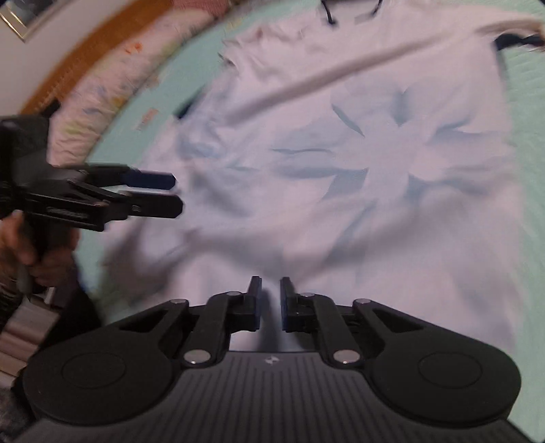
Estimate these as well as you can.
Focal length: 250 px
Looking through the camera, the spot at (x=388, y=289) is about 12 cm away.
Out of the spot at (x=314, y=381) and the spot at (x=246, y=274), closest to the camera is the spot at (x=314, y=381).
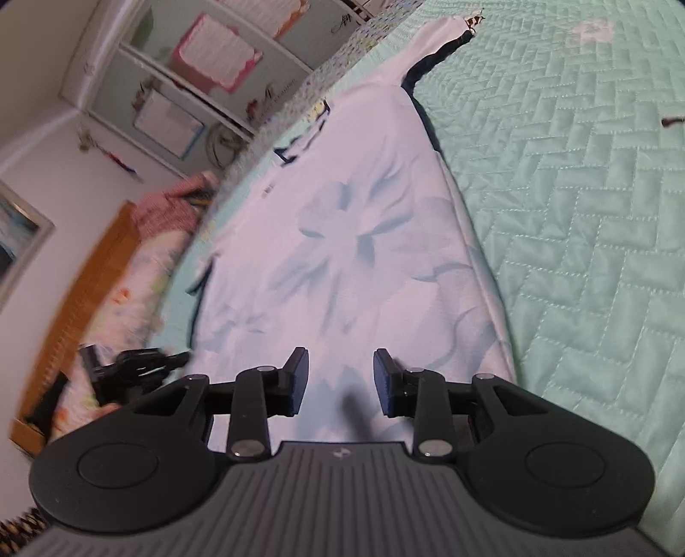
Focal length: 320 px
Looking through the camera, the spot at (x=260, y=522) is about 4 cm away.
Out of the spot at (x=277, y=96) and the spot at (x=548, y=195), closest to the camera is the spot at (x=548, y=195).
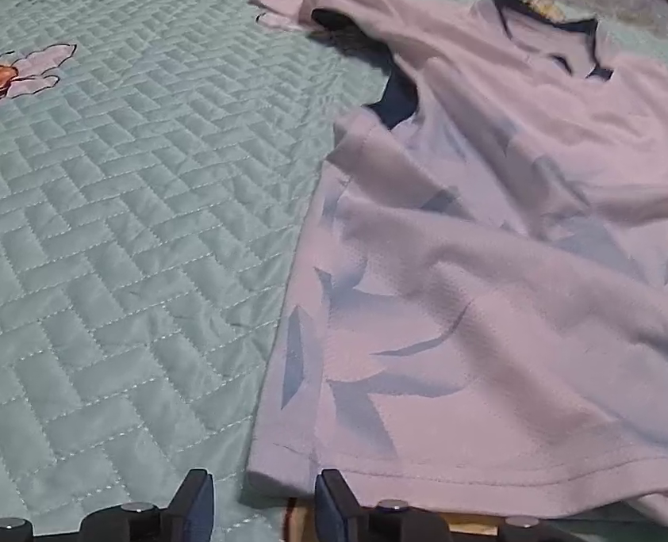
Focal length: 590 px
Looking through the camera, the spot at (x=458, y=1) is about 69 cm away.
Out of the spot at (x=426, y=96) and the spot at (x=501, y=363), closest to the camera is the spot at (x=501, y=363).
